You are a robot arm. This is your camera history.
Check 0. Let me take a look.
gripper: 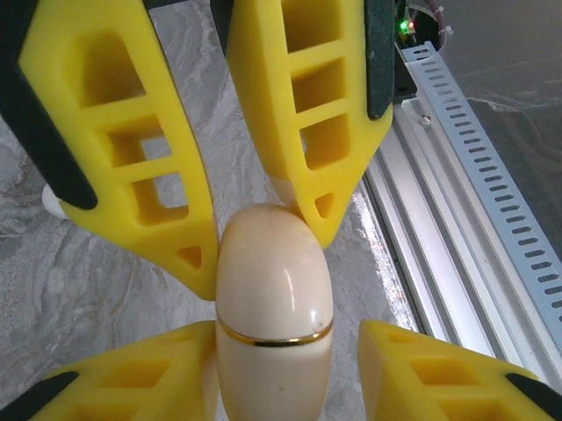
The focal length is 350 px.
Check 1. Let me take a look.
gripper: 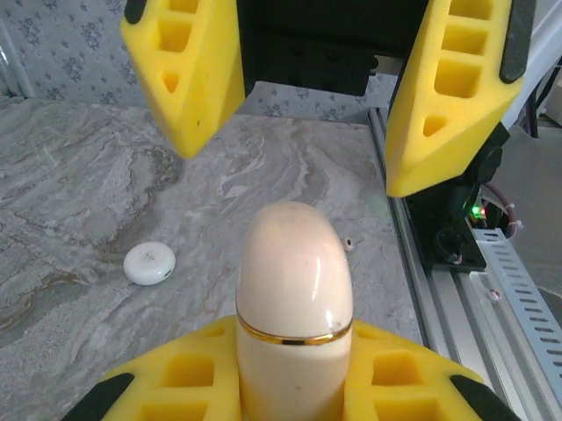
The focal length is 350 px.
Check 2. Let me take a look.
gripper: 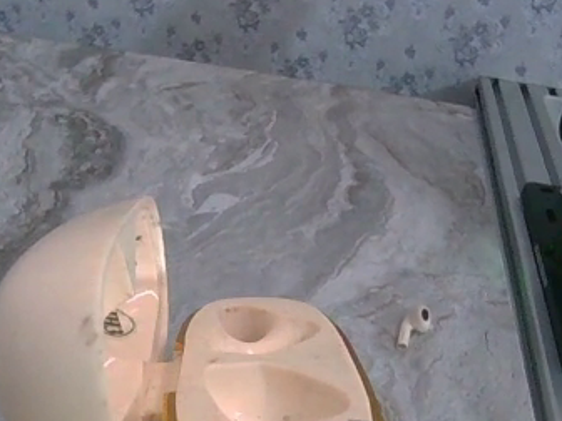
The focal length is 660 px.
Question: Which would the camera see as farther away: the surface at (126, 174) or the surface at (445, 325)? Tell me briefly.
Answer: The surface at (126, 174), by depth.

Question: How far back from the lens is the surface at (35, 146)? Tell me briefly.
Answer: The surface at (35, 146) sits about 504 millimeters away.

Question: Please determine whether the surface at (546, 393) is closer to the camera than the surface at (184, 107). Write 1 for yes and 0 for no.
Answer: 1

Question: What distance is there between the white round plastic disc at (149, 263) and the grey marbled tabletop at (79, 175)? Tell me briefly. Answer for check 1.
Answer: It's about 223 millimeters.

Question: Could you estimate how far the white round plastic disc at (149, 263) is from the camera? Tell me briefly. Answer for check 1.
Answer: Somewhere near 337 millimeters.

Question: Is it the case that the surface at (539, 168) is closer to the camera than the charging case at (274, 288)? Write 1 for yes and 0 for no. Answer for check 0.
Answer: 0

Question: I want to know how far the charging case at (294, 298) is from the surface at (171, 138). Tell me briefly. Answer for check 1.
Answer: I get 61 millimeters.

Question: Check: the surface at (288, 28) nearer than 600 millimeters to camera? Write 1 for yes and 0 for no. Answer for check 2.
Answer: 0

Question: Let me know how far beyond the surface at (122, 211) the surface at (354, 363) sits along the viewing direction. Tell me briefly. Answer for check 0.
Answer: My estimate is 202 millimeters.

